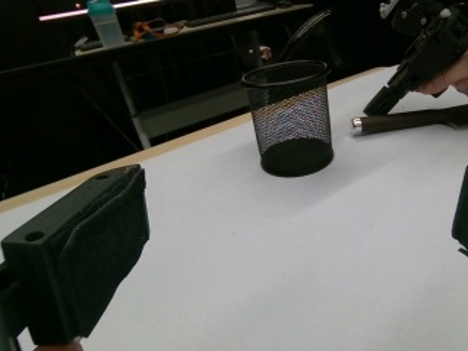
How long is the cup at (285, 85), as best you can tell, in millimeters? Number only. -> 119
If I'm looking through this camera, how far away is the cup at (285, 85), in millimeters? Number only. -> 280
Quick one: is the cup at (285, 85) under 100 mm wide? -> Yes.
